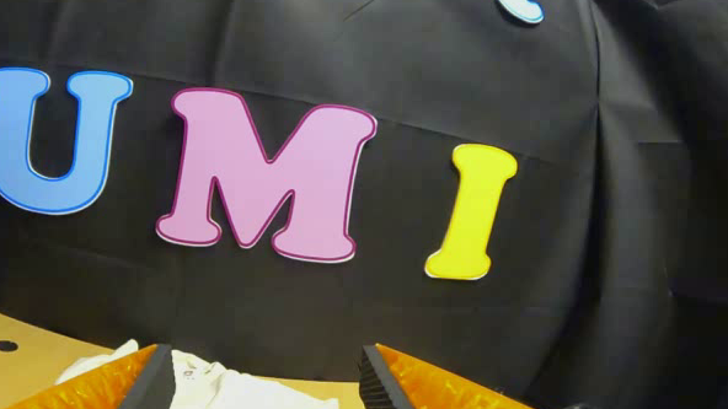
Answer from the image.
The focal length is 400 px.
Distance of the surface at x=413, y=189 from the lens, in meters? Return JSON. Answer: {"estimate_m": 0.725}
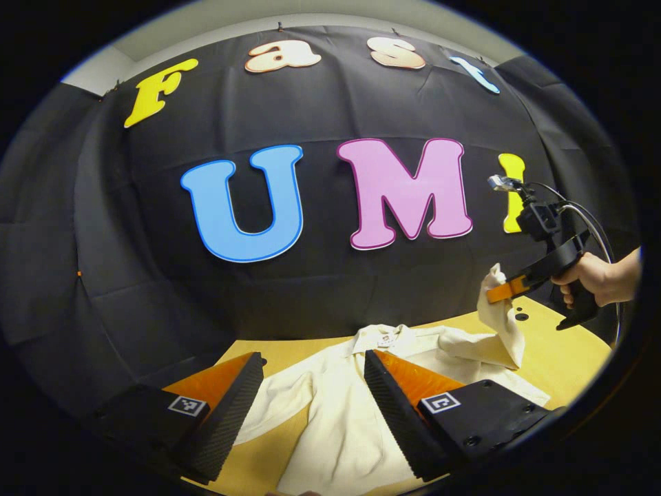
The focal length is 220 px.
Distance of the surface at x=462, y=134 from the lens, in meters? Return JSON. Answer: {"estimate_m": 0.463}
